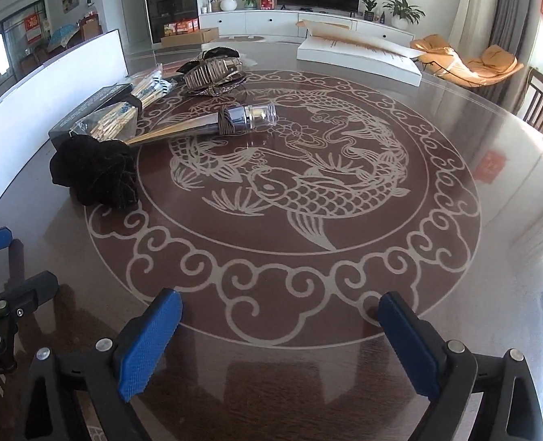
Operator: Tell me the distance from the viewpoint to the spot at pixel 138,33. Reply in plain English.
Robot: Looks like 114.2 inches.
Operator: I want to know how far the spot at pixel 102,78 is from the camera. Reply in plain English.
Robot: The spot at pixel 102,78 sits about 11.5 inches away.
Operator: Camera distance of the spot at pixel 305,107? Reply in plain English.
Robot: Close to 9.1 inches.
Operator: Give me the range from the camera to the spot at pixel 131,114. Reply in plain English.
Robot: About 8.0 inches.
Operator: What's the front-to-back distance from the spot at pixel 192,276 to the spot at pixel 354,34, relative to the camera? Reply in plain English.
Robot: 8.3 inches behind.
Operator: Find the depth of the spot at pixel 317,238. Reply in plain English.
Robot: The spot at pixel 317,238 sits about 5.4 inches away.
